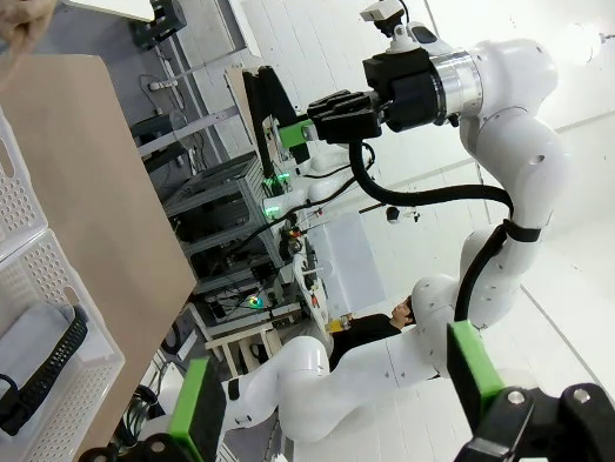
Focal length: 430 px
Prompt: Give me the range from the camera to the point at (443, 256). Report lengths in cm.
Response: 457cm.

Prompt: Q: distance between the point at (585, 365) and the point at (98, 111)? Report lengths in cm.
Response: 349cm.

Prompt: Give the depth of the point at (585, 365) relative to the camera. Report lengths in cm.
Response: 273cm.

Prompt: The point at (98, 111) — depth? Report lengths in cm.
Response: 79cm.

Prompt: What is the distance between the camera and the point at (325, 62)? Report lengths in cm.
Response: 389cm.

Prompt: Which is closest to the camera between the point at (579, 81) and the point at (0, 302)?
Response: The point at (0, 302).

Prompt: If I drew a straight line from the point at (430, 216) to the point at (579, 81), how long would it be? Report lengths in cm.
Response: 226cm.

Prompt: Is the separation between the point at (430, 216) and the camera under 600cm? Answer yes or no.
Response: Yes.

